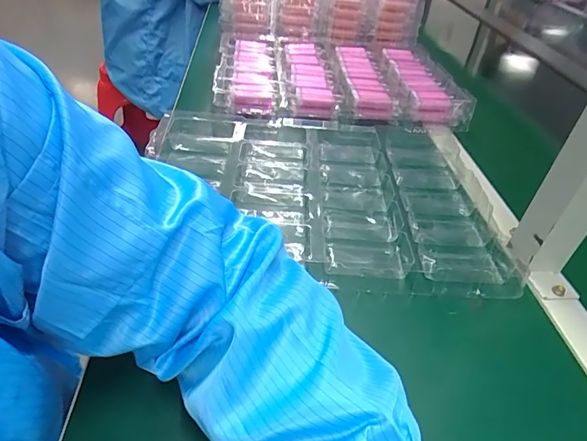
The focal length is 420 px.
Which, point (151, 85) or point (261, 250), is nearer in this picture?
point (261, 250)

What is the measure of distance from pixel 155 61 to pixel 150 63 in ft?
0.06

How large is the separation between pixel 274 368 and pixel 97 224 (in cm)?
12.8

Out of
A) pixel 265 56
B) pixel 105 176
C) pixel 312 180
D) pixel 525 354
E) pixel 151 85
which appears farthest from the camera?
pixel 151 85

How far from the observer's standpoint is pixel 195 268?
25.2cm

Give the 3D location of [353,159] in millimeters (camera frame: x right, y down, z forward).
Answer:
(85, -86, 588)

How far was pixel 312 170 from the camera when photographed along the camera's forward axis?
53.0 centimetres

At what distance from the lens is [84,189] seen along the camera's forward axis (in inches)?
8.32

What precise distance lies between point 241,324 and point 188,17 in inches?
52.64

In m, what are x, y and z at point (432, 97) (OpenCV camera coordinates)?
(0.239, -0.210, 0.711)

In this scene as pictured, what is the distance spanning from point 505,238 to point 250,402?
340mm

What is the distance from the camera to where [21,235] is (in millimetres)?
205

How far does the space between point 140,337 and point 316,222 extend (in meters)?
0.23

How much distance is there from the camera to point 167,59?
4.612 feet

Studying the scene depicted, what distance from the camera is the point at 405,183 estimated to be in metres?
0.54

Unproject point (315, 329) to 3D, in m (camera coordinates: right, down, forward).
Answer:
(0.014, 0.068, 0.259)

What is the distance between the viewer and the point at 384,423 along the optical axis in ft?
0.69

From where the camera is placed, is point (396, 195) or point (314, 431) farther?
point (396, 195)

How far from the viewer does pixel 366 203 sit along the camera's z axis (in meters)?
0.50

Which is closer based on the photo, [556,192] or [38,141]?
[38,141]

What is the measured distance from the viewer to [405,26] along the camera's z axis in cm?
93.8

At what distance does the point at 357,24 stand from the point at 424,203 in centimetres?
60.0

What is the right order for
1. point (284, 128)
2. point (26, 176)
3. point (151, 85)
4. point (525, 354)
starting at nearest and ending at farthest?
point (26, 176) → point (525, 354) → point (284, 128) → point (151, 85)
